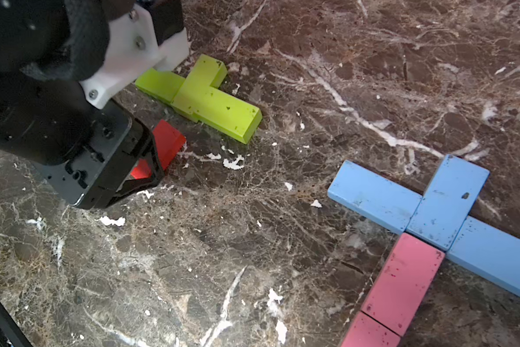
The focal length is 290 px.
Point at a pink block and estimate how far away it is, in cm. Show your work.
Pixel: (395, 297)
Opposite edges: (381, 323), (424, 242)
Size in the image = √((424 - 381)² + (323 - 242)²) = 92 px
Real size ≈ 6.0 cm
Distance from the camera = focal length · real size / size in the image = 290 · 6.0 / 92 = 18.9 cm
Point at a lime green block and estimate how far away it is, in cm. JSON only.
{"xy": [159, 84], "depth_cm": 31.2}
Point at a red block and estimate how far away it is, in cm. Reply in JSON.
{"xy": [170, 140], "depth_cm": 29.0}
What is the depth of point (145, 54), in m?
0.195
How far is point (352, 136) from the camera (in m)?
0.252
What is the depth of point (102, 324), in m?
0.276
